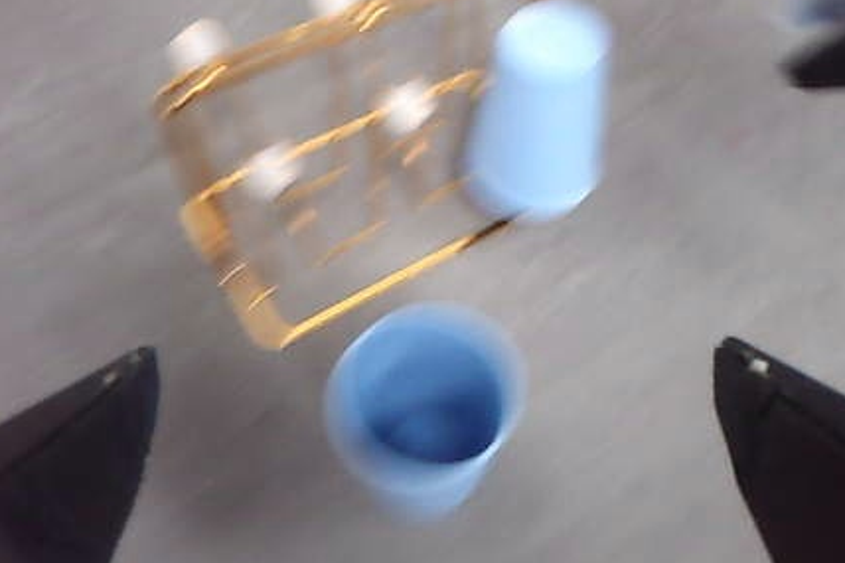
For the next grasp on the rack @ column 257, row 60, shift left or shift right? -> left
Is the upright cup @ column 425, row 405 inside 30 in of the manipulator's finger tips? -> yes
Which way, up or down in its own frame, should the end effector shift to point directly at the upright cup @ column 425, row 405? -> down
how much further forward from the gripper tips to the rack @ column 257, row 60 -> ~36.2 cm
